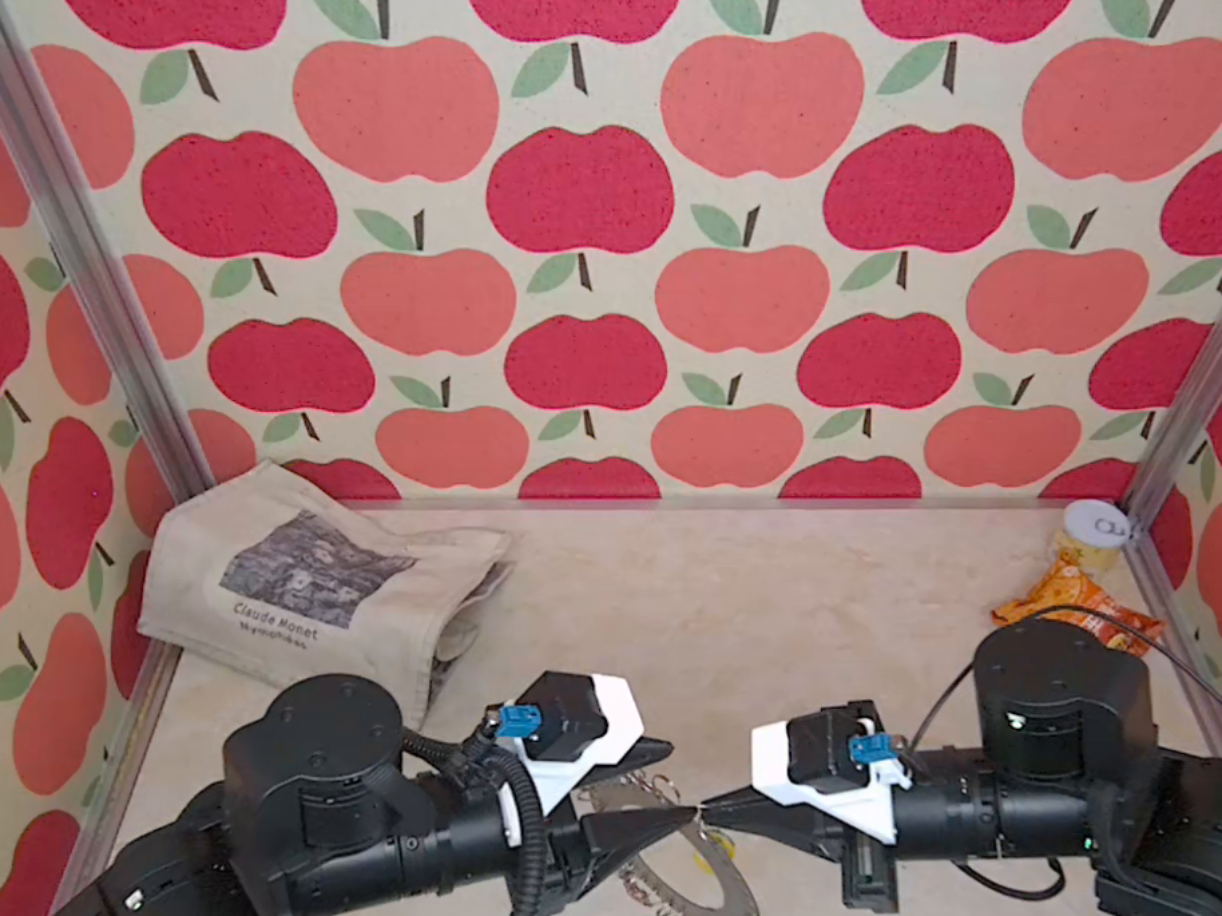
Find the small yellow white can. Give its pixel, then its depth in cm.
(1092, 527), 113.7 cm
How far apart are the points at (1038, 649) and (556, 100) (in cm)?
72.5
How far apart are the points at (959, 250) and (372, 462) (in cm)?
73.0
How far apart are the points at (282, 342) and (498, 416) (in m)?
0.26
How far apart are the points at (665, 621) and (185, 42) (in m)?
0.73
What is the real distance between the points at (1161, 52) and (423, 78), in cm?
66.7
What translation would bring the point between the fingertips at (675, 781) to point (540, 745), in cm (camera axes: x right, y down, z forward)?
-6.5, -3.7, -11.5
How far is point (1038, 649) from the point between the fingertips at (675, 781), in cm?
19.9
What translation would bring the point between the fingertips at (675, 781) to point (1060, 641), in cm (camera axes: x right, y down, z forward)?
16.9, -8.1, -9.2
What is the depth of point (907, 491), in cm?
124.7
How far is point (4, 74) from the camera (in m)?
0.86
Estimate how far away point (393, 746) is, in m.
0.40
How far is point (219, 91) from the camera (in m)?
0.91
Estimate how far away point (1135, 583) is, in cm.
116.5
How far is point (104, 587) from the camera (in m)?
1.05
